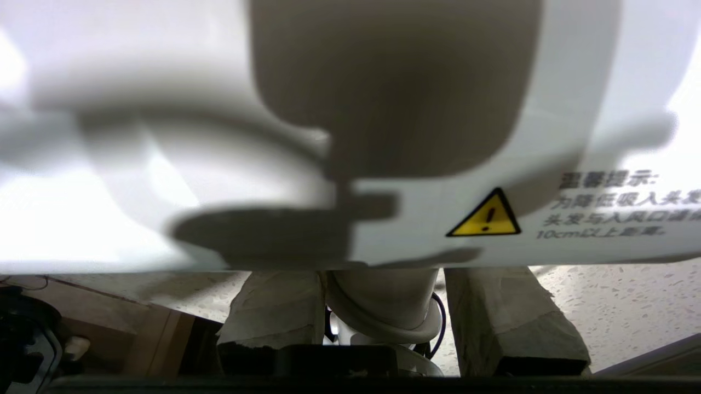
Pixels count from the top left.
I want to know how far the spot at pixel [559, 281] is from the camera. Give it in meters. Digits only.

0.176

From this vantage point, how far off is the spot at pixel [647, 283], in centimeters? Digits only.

18.3

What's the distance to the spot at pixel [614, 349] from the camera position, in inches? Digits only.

9.2

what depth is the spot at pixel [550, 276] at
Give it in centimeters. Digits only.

17.4

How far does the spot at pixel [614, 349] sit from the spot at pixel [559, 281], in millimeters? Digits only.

109

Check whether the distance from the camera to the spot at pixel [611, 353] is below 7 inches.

no

